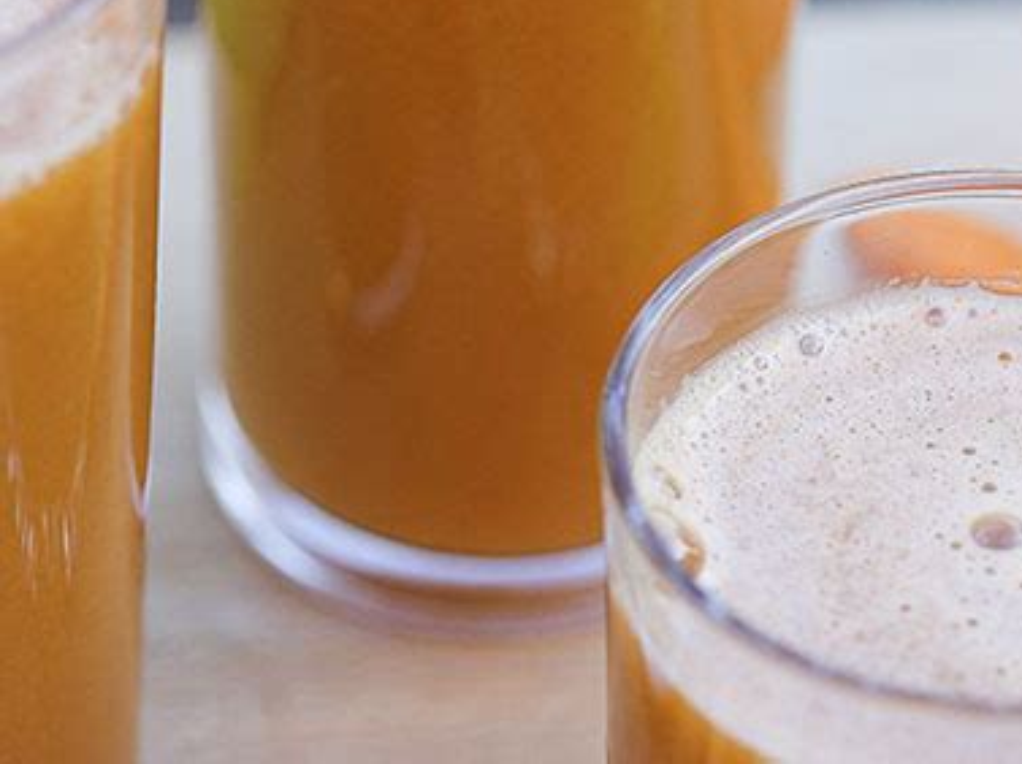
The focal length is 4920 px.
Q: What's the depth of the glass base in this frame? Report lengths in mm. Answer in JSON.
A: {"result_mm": 532}
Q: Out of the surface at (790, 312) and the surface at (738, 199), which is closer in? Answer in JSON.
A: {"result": "surface at (790, 312)"}
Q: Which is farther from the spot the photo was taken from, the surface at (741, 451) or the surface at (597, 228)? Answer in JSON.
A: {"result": "surface at (597, 228)"}
